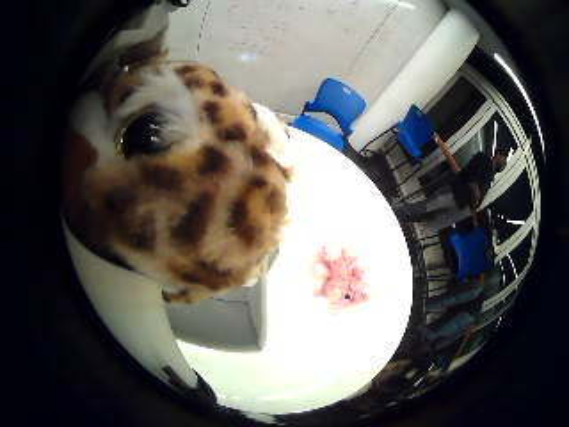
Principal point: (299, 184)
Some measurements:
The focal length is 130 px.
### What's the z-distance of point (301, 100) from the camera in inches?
56.9in

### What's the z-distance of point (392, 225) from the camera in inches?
17.4in

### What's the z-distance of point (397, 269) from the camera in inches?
13.7in

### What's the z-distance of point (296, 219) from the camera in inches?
12.3in

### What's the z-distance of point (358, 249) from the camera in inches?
13.2in

